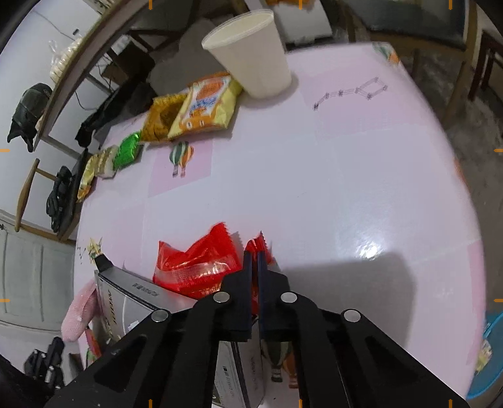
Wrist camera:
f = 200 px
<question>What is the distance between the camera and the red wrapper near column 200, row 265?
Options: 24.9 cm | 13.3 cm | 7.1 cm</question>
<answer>13.3 cm</answer>
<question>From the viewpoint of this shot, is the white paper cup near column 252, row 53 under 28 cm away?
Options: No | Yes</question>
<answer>Yes</answer>
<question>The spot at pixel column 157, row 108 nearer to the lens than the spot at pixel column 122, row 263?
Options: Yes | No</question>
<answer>No</answer>
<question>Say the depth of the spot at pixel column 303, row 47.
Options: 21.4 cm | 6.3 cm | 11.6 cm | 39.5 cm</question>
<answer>21.4 cm</answer>
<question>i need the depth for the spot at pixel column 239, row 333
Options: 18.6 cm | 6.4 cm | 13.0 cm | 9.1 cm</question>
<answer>6.4 cm</answer>
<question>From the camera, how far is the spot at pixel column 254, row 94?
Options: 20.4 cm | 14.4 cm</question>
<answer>20.4 cm</answer>
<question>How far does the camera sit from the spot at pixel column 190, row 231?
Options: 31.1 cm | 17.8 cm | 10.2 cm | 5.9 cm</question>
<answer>17.8 cm</answer>
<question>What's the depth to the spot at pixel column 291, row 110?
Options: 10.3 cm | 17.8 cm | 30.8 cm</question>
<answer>17.8 cm</answer>
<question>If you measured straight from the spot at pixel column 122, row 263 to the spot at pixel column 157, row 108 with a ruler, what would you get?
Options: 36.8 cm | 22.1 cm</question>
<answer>22.1 cm</answer>
